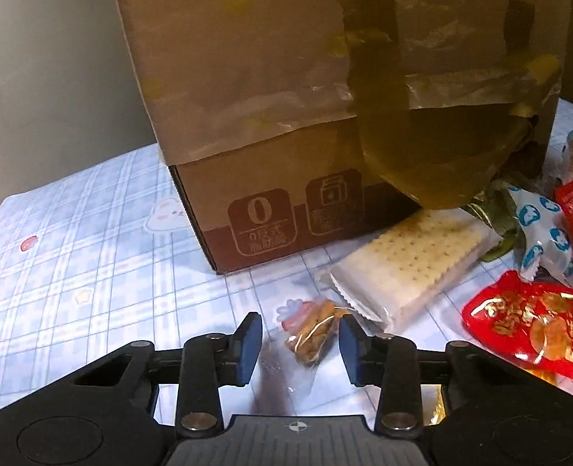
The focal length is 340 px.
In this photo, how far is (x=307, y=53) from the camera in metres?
0.133

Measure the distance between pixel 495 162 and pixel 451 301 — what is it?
0.089 metres

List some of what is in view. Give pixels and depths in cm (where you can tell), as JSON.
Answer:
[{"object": "cracker pack", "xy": [415, 260], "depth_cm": 17.3}, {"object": "plaid tablecloth", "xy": [78, 274], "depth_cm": 23.9}, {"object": "blue-and-white wrapper", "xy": [539, 228], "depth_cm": 15.5}, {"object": "red pouch", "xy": [534, 324], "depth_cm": 13.5}, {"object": "small clear-wrapped brown snack", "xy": [313, 335]}, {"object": "tall cardboard box", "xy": [260, 69], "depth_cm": 13.3}]

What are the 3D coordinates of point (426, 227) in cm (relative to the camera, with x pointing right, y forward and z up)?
(8.2, 18.9, 0.3)

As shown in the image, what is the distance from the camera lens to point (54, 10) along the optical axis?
72.2 centimetres

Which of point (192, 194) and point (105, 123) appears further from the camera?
point (105, 123)

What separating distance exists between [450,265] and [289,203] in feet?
0.309

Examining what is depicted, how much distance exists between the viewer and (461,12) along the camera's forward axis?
0.131m

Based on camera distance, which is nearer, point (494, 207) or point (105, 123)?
point (494, 207)

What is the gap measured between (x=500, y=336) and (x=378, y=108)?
0.129 metres

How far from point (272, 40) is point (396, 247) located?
0.123 metres

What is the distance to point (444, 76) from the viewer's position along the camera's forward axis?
15.2cm

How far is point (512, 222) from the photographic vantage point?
0.646ft

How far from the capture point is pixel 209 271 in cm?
21.8

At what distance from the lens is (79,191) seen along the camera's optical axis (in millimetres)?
353

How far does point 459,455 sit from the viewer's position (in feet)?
0.146

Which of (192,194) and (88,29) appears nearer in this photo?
(192,194)

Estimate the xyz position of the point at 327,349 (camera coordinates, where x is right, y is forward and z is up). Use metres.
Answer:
(0.020, 0.161, -0.058)
